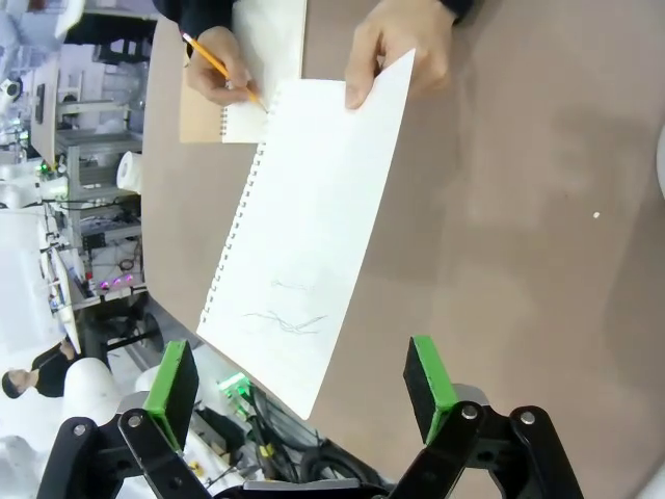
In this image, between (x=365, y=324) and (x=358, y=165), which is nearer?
(x=358, y=165)

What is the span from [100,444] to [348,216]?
0.165m

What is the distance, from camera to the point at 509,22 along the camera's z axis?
0.805 ft

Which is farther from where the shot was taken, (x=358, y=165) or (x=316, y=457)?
(x=316, y=457)

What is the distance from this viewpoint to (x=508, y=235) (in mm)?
292

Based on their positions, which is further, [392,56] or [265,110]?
[265,110]

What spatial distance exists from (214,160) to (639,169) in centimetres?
51.8

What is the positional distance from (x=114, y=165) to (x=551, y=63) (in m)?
2.332

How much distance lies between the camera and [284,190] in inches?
9.96

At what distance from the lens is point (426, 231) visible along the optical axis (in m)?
0.341

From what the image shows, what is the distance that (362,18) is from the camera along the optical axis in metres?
0.330

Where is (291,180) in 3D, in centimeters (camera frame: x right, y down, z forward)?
(-2.8, -5.3, 25.2)

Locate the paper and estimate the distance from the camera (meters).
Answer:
(313, 251), 0.224 meters

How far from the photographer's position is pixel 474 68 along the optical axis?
0.908 ft

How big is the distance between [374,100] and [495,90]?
0.123m

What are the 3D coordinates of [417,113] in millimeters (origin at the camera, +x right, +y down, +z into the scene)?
(76, -131, 321)

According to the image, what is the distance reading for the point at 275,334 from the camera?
224 millimetres

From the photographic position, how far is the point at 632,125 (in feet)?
0.675
